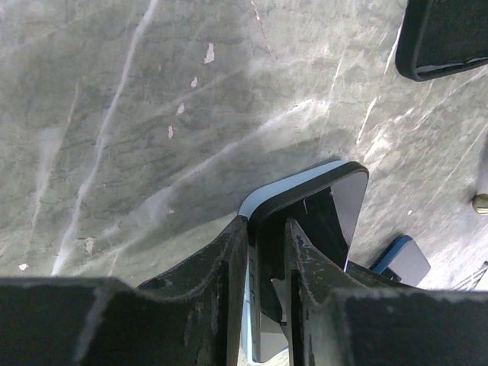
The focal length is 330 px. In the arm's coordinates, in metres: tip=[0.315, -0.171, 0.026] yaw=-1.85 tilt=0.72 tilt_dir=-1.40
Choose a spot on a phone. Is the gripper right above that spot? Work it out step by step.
Phone: at (460, 33)
Going straight down, the gripper lands at: (267, 223)
Error right in the picture ≈ 0.141 m
Error up in the picture ≈ 0.066 m
Picture right, in the arm's axes = (cos(yaw), sin(yaw)) = (cos(-1.85), sin(-1.85)) = (-0.276, -0.961)
Picture up, in the arm's axes = (-sin(yaw), cos(yaw)) = (0.961, -0.276)
Move = error right × picture right + error up × picture up = 0.141 × (-0.276, -0.961) + 0.066 × (0.961, -0.276) = (0.025, -0.154) m
Target = tip + move = (0.315, -0.171) + (0.025, -0.154) = (0.340, -0.325) m
Distance to move = √(0.025² + (-0.154)²) = 0.156 m
Lined up (within 0.02 m)? 0.156 ≥ 0.02, so no
